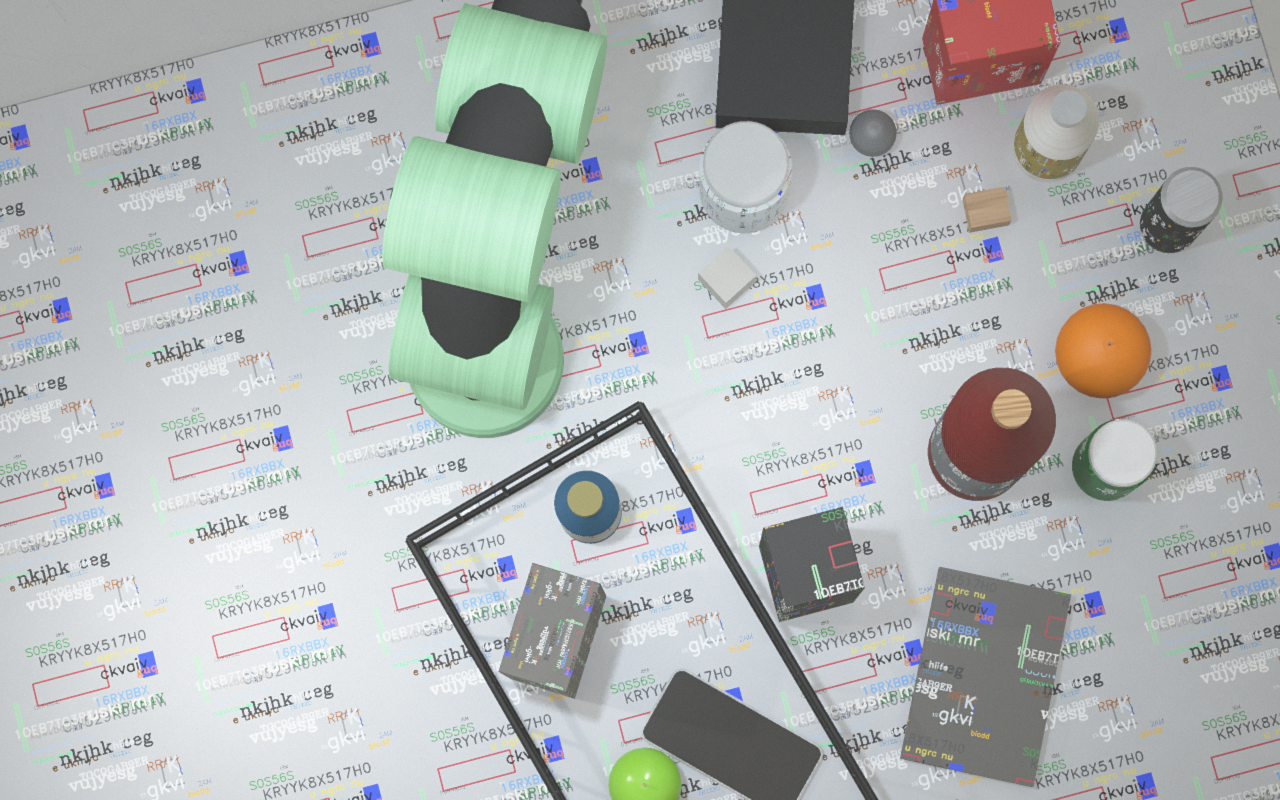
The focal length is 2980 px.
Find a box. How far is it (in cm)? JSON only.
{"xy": [810, 564], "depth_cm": 246.6}
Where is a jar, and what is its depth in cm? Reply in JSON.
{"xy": [1114, 459], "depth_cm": 255.3}
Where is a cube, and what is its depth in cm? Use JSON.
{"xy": [727, 277], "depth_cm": 266.0}
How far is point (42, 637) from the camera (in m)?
2.67
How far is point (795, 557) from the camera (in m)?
2.47
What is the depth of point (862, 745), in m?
2.64
